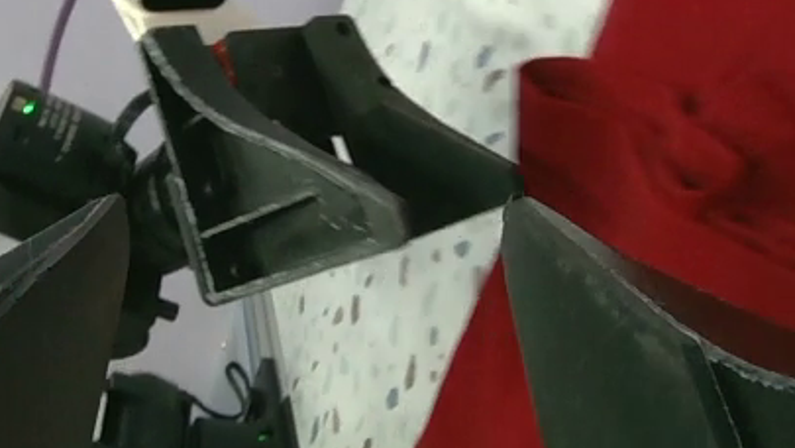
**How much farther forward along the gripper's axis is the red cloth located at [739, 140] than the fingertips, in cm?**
5.0 centimetres.

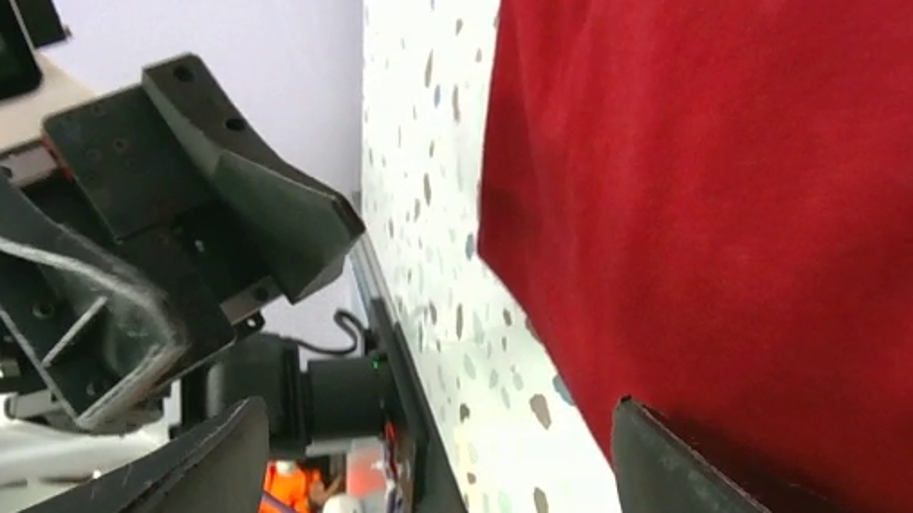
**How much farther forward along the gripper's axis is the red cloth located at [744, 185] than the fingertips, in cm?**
0.9 centimetres.

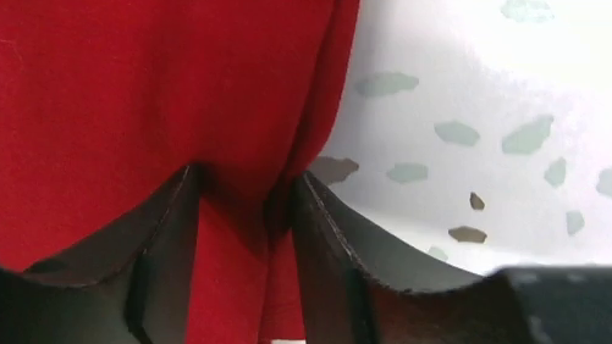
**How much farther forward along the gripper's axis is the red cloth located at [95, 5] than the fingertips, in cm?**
2.1 centimetres.

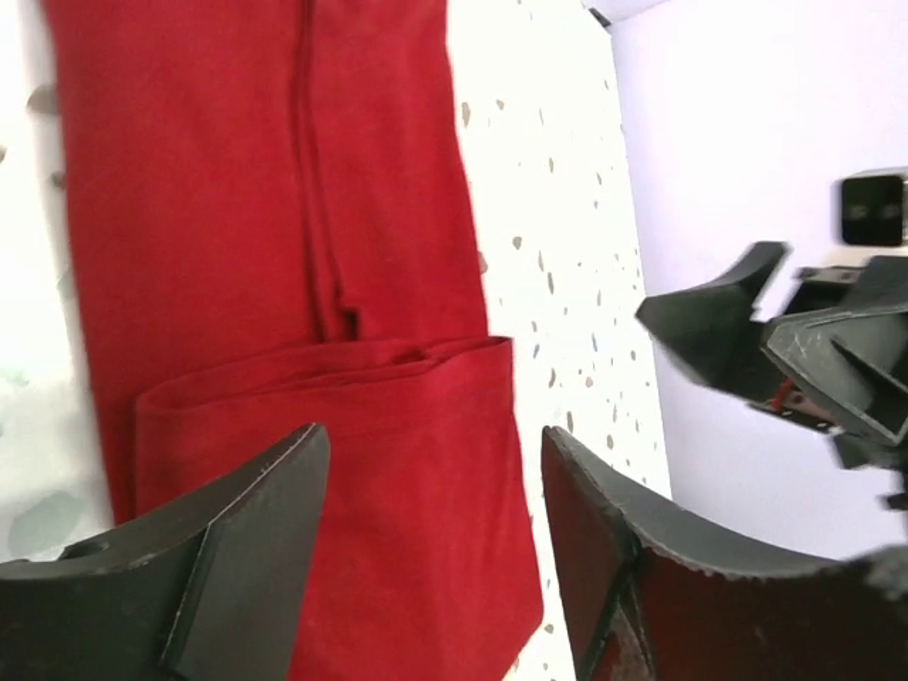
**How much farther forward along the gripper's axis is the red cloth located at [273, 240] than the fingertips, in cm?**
9.9 centimetres.

